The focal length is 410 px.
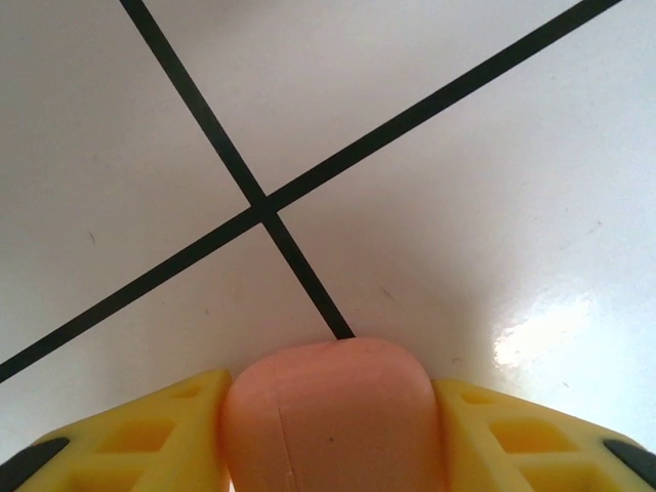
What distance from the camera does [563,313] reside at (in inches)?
3.54

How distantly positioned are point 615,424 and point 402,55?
0.320ft

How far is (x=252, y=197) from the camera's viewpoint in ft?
0.29

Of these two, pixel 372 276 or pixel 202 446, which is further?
pixel 372 276

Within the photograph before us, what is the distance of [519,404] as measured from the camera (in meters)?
0.07

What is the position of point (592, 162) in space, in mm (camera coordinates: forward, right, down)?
(83, 55, -18)

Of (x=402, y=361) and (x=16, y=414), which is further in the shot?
(x=16, y=414)

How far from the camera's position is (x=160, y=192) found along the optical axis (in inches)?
3.47

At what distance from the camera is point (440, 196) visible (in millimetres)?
86

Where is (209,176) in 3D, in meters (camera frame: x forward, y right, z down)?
(0.087, -0.025, -0.015)

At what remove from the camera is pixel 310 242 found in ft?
0.29

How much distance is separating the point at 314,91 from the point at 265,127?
0.01 meters

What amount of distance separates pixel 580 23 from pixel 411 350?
2.94 inches

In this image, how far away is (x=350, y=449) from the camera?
7.5cm

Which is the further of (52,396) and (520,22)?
(52,396)

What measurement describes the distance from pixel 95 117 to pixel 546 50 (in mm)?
93

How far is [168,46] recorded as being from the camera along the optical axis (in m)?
0.08

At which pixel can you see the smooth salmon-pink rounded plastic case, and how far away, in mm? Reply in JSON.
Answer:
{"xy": [332, 426], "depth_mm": 74}
